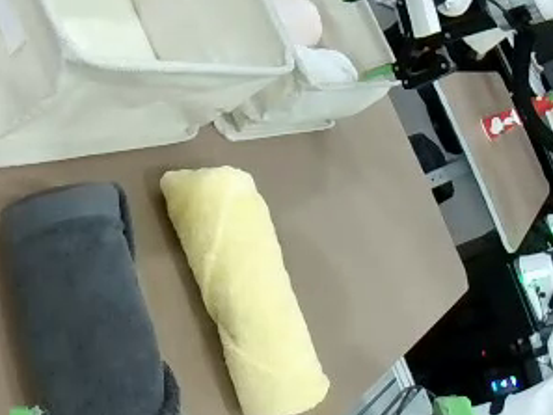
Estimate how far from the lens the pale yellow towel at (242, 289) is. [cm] 53.6
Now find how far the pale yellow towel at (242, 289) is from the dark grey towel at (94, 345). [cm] 17.6
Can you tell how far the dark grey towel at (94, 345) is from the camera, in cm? 38.0
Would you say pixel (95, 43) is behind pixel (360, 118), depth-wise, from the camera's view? no
